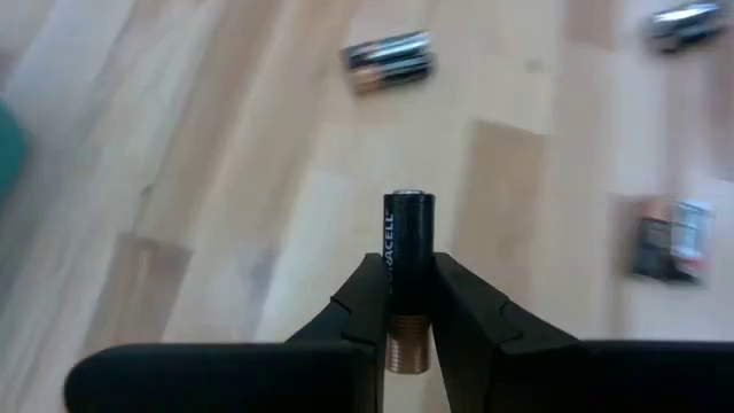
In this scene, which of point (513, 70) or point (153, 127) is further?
point (513, 70)

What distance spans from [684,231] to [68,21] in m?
0.38

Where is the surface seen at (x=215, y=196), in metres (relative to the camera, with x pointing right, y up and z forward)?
(-0.084, 0.008, 0.199)

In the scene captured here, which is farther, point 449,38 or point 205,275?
point 449,38

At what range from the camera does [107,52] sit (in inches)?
8.49

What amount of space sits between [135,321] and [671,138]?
32.6cm

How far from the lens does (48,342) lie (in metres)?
0.17

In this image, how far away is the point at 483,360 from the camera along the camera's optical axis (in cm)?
6.4

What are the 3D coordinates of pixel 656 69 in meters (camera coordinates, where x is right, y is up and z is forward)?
(0.191, 0.094, 0.245)

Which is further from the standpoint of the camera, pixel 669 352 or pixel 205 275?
pixel 205 275

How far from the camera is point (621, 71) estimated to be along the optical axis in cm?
24.2

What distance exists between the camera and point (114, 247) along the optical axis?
0.19 metres

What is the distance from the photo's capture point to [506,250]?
0.20 metres

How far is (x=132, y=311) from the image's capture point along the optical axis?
0.596 feet

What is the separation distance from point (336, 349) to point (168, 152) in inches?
8.06

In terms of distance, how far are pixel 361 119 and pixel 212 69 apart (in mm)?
93

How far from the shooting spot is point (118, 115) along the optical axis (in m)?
0.21

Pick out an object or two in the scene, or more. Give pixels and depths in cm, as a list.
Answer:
- battery (407, 258): 10.0 cm
